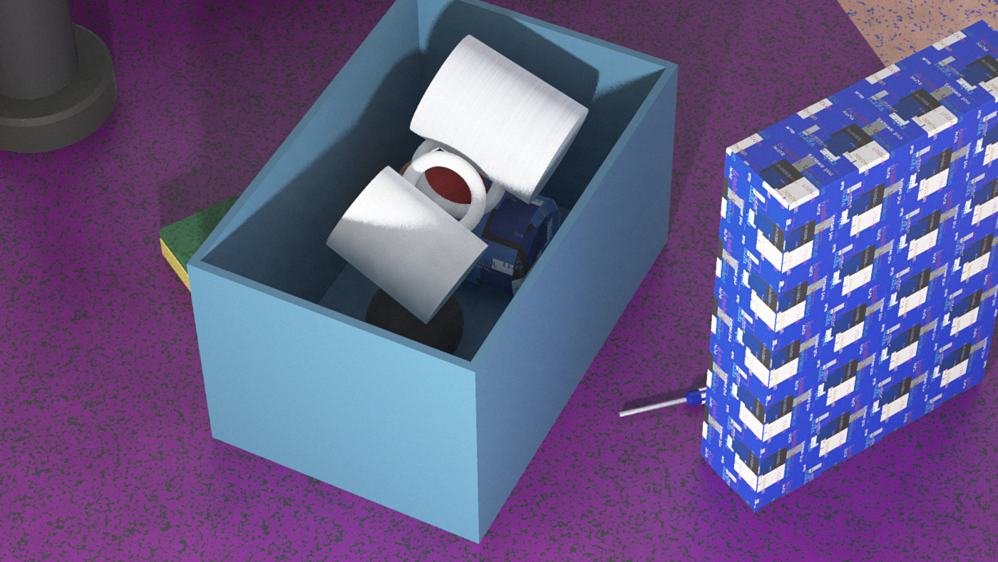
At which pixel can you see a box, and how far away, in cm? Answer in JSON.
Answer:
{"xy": [855, 268], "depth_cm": 147.1}

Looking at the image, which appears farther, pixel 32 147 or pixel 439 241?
pixel 32 147

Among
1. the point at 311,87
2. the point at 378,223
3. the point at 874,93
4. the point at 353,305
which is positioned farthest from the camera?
the point at 311,87

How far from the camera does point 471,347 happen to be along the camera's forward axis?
168.9 cm

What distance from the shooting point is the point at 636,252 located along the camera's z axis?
1694mm

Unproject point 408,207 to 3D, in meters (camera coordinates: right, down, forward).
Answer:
(-0.059, -0.048, 1.581)

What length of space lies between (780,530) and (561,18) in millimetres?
516

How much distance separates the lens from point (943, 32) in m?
3.318

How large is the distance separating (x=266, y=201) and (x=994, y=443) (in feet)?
1.666

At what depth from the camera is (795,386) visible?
1.519 meters

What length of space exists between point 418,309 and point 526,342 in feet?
0.306

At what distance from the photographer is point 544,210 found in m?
1.682

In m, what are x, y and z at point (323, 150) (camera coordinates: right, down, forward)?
(-0.117, -0.087, 1.636)

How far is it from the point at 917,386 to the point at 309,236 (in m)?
0.419

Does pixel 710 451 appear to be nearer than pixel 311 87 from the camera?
Yes

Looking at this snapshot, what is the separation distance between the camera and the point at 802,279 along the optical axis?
144.2 cm

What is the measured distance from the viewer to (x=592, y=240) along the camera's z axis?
1.588 metres

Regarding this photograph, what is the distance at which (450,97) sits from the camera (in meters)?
1.610
